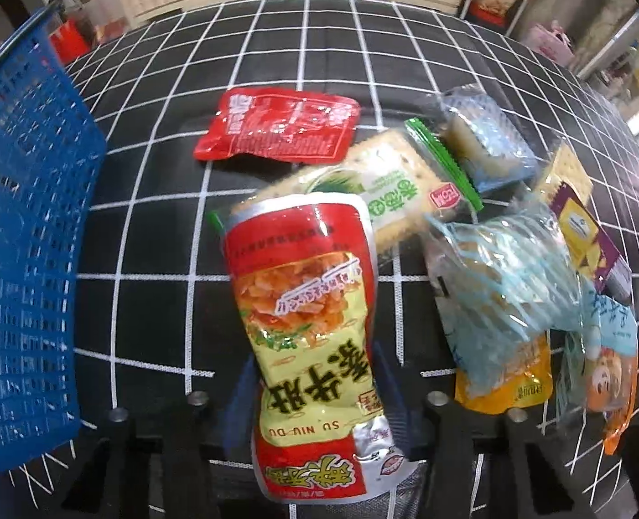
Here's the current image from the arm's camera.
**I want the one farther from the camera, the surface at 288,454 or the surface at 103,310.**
surface at 103,310

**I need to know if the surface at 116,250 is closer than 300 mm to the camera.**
Yes.

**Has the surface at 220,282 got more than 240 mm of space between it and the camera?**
No.

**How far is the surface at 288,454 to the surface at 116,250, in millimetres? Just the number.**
127

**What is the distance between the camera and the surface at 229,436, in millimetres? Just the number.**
64

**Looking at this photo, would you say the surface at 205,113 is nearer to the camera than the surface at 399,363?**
No.

